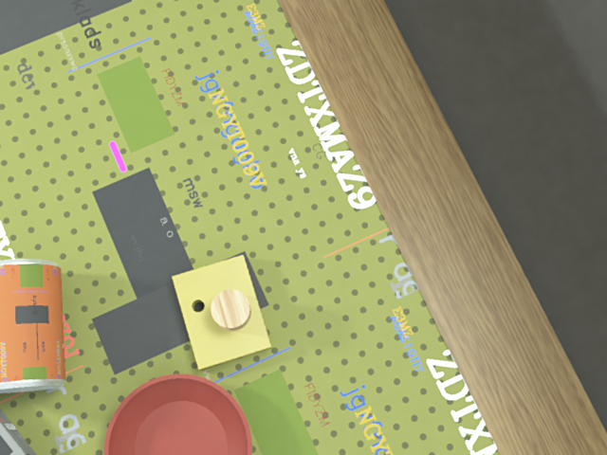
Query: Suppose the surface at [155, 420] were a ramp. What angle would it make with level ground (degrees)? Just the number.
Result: 0
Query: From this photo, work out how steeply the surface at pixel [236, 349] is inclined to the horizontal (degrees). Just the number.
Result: 0
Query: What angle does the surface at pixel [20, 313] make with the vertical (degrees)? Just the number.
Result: 73
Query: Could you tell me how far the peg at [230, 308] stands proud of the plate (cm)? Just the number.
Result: 2.7
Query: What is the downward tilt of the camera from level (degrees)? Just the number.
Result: 78
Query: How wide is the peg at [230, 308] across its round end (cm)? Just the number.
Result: 3.4
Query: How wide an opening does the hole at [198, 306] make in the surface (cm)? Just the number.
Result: 1.2
